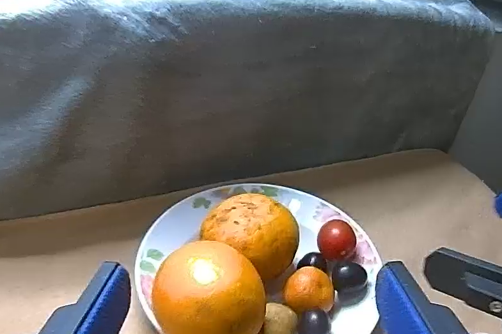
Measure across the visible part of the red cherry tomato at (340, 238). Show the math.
Physical size ≈ 3.0 cm
Endpoints: (317, 244), (355, 235)
Size in pixels = √((355 − 317)² + (244 − 235)²) = 39 px
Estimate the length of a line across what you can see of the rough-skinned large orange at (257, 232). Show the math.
Physical size ≈ 6.6 cm
Endpoints: (217, 205), (293, 257)
Size in pixels = √((293 − 217)² + (257 − 205)²) = 92 px
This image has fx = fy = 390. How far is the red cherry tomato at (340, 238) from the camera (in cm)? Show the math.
Distance from the camera = focal length × physical size ÷ size in pixels = 390 × 3.0 ÷ 39 = 30.0 cm
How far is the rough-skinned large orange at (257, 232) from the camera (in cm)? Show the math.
Distance from the camera = focal length × physical size ÷ size in pixels = 390 × 6.6 ÷ 92 = 28.0 cm
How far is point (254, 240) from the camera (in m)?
0.253
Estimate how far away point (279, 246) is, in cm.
26.0
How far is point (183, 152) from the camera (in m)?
0.320
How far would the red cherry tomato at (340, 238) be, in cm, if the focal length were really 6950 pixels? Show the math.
Distance from the camera = focal length × physical size ÷ size in pixels = 6950 × 3.0 ÷ 39 = 534.6 cm
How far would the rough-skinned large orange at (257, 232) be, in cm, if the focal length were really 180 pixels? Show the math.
Distance from the camera = focal length × physical size ÷ size in pixels = 180 × 6.6 ÷ 92 = 12.9 cm
